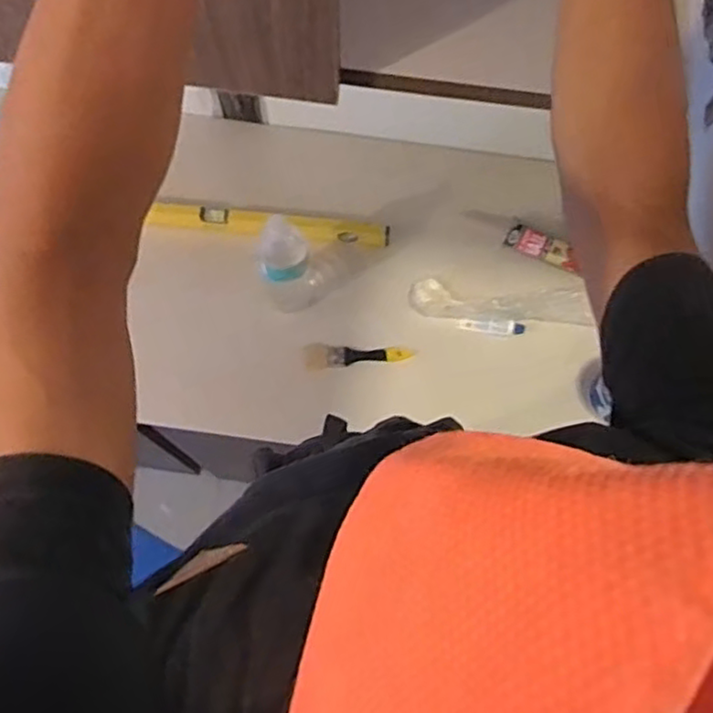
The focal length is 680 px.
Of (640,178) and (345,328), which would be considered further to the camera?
(345,328)

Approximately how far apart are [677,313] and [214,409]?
844mm

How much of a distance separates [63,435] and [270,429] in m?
0.864

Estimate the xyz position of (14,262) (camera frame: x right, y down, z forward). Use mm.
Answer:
(-144, -39, 284)

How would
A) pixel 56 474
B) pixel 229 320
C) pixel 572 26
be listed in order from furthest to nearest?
pixel 229 320
pixel 572 26
pixel 56 474

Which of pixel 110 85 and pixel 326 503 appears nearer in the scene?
pixel 110 85

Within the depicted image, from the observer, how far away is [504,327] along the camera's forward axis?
1.186 meters

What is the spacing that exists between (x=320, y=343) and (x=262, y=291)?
0.130 metres

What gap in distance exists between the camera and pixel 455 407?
118.6 centimetres

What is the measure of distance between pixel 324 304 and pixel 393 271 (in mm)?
139

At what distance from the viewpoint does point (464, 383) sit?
1.190 meters

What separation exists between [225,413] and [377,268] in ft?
1.178

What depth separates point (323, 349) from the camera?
3.753ft

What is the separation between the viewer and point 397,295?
1.182 m

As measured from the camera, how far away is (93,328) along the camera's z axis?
0.951 feet

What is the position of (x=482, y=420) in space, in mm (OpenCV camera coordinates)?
(221, 113, 1188)

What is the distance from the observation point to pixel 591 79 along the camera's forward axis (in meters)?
0.373

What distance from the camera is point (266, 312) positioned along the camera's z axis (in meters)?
1.117

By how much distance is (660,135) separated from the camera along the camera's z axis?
0.380 metres

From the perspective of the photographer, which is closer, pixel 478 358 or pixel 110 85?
pixel 110 85

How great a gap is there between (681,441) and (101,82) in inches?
11.21

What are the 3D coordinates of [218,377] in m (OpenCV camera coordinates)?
(-0.222, 0.033, 1.091)

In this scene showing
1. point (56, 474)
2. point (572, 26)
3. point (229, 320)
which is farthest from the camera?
point (229, 320)
